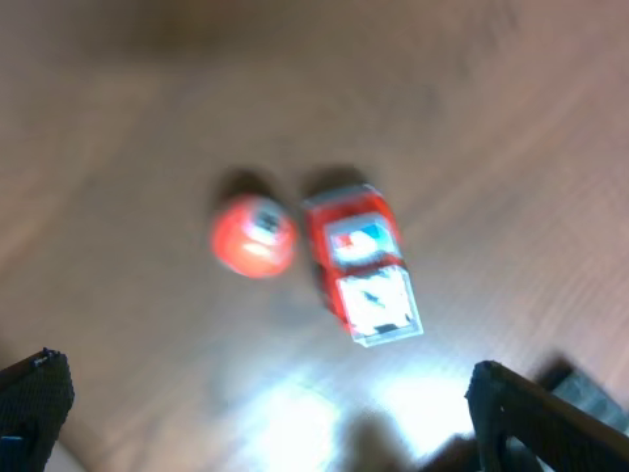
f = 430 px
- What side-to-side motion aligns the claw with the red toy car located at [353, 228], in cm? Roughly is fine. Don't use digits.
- Five centimetres right.
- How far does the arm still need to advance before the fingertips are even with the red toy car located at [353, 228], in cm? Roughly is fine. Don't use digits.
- Seventeen centimetres.
